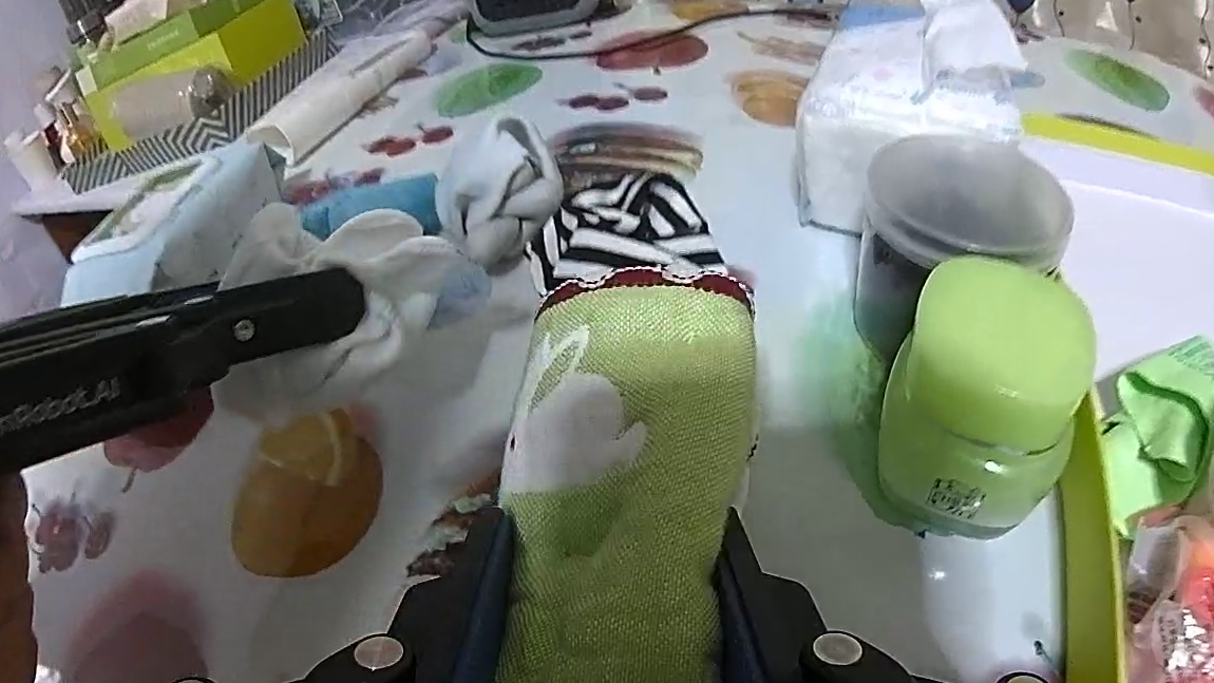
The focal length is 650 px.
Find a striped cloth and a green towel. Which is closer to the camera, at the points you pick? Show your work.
Striped cloth: pixel (634, 220), depth ~ 22.1 cm
Green towel: pixel (634, 415), depth ~ 11.6 cm
Comparison: 11.6 < 22.1
Answer: green towel
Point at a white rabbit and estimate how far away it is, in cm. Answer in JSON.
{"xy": [570, 439], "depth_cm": 11.8}
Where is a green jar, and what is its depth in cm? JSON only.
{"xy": [992, 373], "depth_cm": 12.5}
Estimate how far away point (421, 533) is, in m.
0.195
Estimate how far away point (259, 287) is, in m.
0.142
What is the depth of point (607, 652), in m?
0.096
